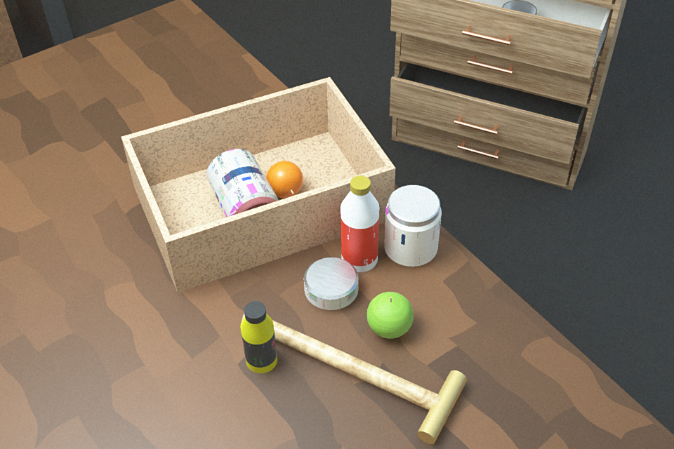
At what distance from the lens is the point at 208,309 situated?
134.4cm

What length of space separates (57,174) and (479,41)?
120.1 centimetres

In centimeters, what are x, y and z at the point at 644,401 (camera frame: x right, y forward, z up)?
(75.8, 213.4, -43.7)

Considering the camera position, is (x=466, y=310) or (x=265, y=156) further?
(x=265, y=156)

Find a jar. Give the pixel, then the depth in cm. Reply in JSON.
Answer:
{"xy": [412, 225], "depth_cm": 132.4}

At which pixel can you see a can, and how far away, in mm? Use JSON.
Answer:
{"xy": [331, 283], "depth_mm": 1330}

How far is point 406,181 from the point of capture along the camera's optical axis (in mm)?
2673

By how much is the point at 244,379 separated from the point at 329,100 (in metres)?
0.551

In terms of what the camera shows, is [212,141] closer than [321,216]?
No

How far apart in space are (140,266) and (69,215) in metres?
0.180

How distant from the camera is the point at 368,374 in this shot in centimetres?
123.2

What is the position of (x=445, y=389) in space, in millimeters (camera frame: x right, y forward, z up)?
(152, 1212, -231)

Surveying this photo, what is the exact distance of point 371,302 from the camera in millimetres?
1284

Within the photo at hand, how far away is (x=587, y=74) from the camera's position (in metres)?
2.210

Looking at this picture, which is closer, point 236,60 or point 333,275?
point 333,275

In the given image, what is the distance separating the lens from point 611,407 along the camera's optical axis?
1.217 meters

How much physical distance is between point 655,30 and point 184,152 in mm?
2300

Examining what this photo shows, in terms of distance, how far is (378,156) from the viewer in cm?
140.8

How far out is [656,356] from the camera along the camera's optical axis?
222.3cm
